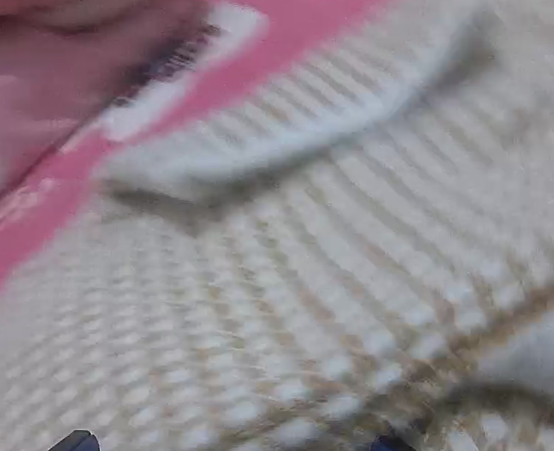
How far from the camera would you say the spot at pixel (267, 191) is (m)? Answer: The spot at pixel (267, 191) lies at roughly 0.238 m from the camera.
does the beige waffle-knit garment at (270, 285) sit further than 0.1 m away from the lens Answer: Yep
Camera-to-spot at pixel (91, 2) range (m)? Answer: In this image, the depth of the spot at pixel (91, 2) is roughly 0.461 m.
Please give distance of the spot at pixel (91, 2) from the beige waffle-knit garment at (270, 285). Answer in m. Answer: The direct distance between the spot at pixel (91, 2) and the beige waffle-knit garment at (270, 285) works out to 0.390 m.
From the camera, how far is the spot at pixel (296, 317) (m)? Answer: From where the picture was taken, the spot at pixel (296, 317) is about 0.169 m away.
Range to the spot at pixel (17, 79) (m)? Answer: From the viewpoint of this photo, the spot at pixel (17, 79) is 0.454 m away.
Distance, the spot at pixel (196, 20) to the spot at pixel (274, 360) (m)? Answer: The distance of the spot at pixel (196, 20) from the spot at pixel (274, 360) is about 0.492 m.
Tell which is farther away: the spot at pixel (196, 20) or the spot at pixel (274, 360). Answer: Between the spot at pixel (196, 20) and the spot at pixel (274, 360), the greater distance from the camera belongs to the spot at pixel (196, 20).
